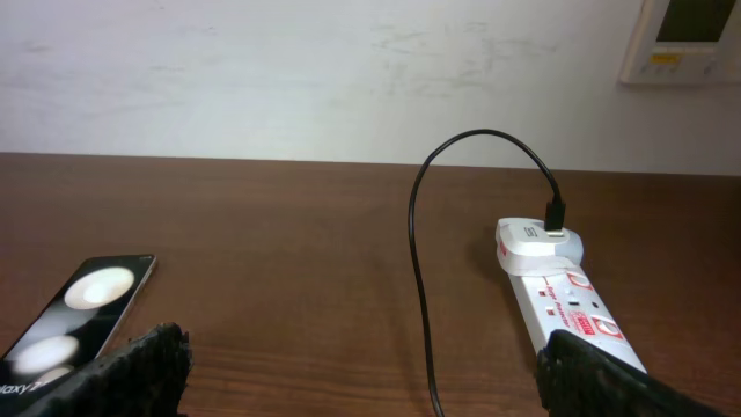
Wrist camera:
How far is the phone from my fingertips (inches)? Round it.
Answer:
about 13 inches
